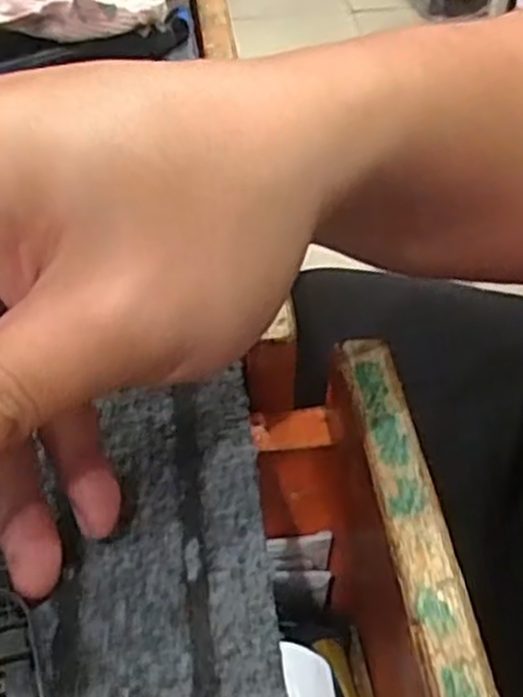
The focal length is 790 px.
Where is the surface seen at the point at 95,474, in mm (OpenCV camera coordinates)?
(-45, 34, 213)

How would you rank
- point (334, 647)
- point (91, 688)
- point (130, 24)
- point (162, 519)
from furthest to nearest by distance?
point (130, 24)
point (334, 647)
point (162, 519)
point (91, 688)

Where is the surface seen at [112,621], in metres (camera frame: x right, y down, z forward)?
(-0.040, 0.072, 0.207)

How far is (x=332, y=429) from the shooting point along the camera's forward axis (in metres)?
0.29

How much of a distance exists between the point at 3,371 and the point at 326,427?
147 mm

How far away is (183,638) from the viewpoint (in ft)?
0.68

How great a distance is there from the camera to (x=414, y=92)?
0.20 metres

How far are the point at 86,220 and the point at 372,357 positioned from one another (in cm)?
14.7

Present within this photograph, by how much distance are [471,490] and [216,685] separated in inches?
11.97

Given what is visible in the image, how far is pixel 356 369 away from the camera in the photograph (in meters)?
0.28

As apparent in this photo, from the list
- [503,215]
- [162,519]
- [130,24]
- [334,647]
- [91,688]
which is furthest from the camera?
[130,24]

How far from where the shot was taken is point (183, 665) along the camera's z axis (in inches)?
7.90

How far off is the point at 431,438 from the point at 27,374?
0.34 metres

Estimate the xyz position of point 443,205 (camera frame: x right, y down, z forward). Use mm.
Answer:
(53, -42, 237)

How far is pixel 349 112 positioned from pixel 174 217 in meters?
0.06

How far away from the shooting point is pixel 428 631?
0.21m

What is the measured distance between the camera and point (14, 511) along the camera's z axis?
20.2 centimetres

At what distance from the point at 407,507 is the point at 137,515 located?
80 mm

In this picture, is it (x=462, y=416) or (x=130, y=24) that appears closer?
(x=130, y=24)

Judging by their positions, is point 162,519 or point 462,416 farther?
point 462,416

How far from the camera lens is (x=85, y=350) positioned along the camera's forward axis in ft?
0.53

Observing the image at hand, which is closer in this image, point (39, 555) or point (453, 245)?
point (39, 555)

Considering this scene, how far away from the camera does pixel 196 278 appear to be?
0.16 metres
